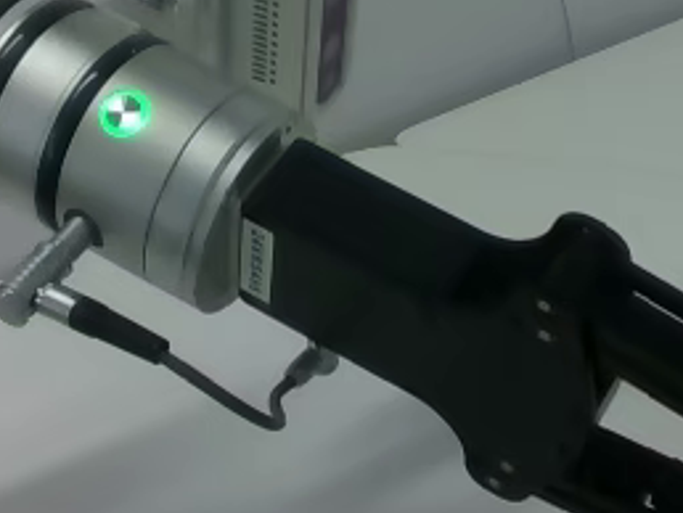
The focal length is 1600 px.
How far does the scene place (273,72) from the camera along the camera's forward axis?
1.621 ft

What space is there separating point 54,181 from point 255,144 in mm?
53

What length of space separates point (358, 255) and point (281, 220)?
0.071ft

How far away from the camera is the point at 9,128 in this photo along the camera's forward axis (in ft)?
1.334

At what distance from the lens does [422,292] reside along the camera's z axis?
1.262ft

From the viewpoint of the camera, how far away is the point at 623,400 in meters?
0.531

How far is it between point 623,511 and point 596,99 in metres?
0.592

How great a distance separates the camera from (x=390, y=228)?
392 millimetres

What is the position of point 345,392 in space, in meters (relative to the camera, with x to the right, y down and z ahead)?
(0.002, 0.051, 0.607)

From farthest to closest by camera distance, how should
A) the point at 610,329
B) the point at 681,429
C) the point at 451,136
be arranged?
the point at 451,136, the point at 681,429, the point at 610,329

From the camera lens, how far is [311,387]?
24.38 inches

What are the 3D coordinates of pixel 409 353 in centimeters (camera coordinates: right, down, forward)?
(1.7, 2.4, 39.6)

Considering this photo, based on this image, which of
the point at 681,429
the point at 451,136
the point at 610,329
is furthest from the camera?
the point at 451,136

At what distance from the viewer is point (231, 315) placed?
0.733 meters

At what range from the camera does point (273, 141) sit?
1.335 feet

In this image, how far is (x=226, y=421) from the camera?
1.997 ft

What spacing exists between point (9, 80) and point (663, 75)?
0.656 metres

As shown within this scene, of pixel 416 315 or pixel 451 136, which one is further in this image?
pixel 451 136

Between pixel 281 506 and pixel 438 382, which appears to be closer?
pixel 438 382

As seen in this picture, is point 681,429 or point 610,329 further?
point 681,429

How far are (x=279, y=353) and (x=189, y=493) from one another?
0.407 feet

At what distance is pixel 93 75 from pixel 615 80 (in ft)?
2.133

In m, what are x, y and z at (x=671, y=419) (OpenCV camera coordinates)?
(0.104, 0.051, 0.510)
